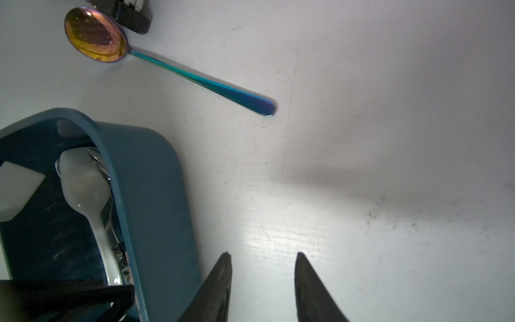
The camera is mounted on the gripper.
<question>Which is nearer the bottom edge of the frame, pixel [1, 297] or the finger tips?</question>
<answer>pixel [1, 297]</answer>
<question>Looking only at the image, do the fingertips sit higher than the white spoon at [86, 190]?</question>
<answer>no</answer>
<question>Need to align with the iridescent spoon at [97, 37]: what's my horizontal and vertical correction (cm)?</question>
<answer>14.2 centimeters to the left and 10.7 centimeters up</answer>
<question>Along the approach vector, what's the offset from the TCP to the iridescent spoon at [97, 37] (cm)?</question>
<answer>12.3 centimeters</answer>
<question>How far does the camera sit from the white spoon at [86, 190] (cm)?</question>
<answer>17.7 centimeters</answer>
